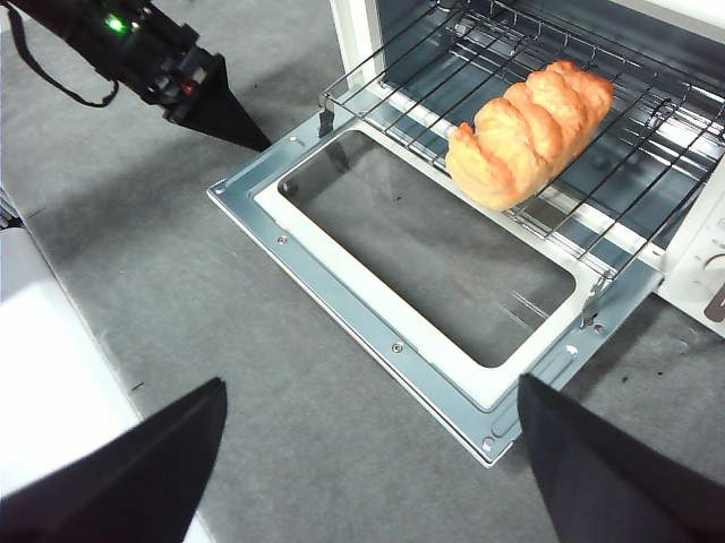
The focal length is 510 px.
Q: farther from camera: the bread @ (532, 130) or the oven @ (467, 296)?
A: The oven
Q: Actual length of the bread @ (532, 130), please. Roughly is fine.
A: 11 cm
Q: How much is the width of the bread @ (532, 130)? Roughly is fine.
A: 6 cm
